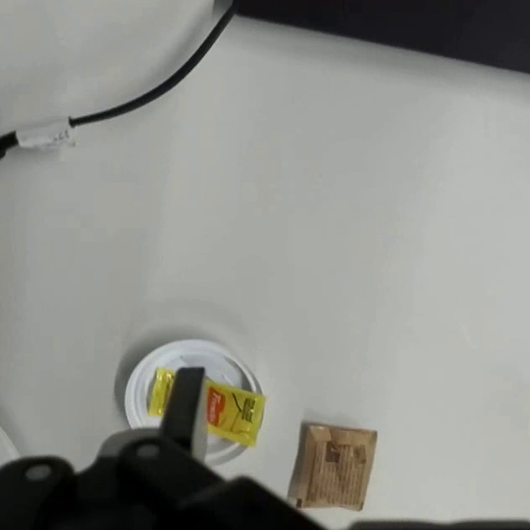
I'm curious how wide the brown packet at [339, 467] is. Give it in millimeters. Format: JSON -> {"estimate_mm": 51}
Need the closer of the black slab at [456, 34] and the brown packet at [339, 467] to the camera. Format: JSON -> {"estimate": "black slab"}
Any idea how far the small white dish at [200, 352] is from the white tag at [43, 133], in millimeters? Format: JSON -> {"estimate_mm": 166}
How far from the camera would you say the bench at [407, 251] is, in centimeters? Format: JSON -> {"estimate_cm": 37.8}
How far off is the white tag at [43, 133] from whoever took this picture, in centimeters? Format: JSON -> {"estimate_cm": 37.6}
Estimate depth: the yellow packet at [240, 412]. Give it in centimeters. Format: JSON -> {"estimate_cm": 39.9}
